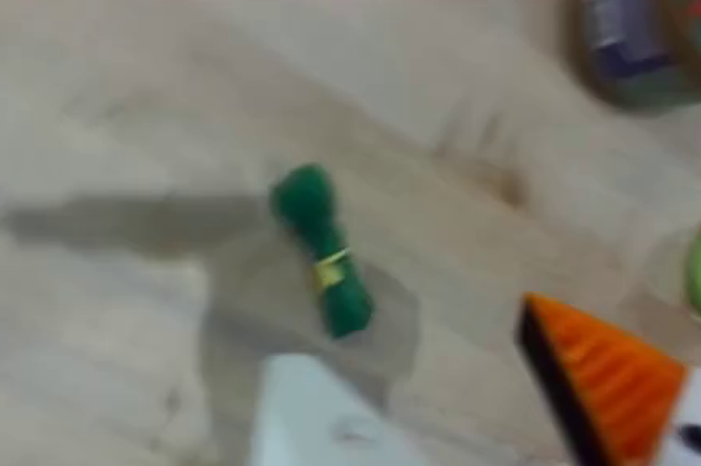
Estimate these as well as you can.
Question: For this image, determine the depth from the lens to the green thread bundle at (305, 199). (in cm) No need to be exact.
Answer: 33 centimetres

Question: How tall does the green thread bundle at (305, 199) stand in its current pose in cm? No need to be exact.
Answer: 2 centimetres

